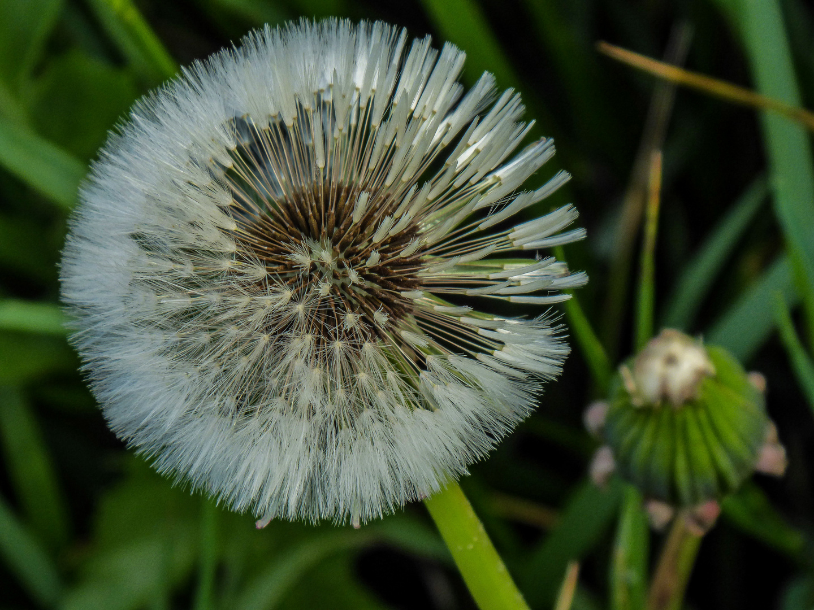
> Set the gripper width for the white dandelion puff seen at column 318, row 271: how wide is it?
The real width of the white dandelion puff seen at column 318, row 271 is roughly 44 millimeters.
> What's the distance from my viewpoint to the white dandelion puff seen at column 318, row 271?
From the lens, the white dandelion puff seen at column 318, row 271 is about 98 millimeters away.
